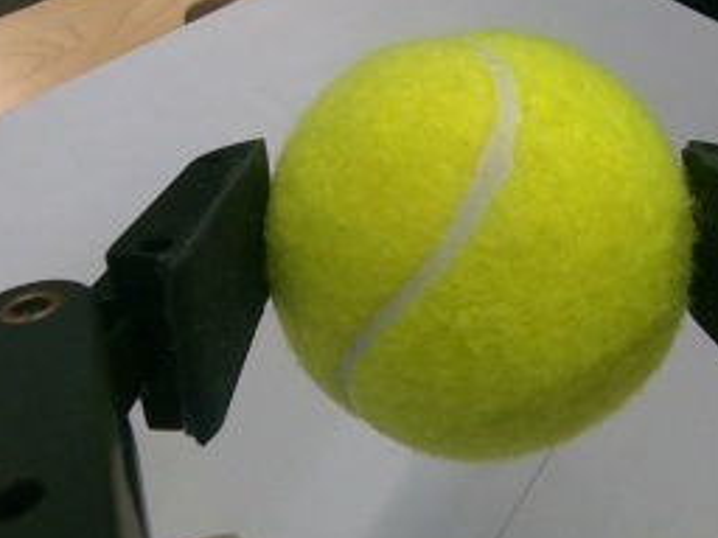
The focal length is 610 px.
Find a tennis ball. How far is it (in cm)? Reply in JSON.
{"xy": [478, 242], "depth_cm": 6.9}
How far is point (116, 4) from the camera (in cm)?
39.6
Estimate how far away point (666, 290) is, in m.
0.080
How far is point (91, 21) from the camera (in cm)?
38.2
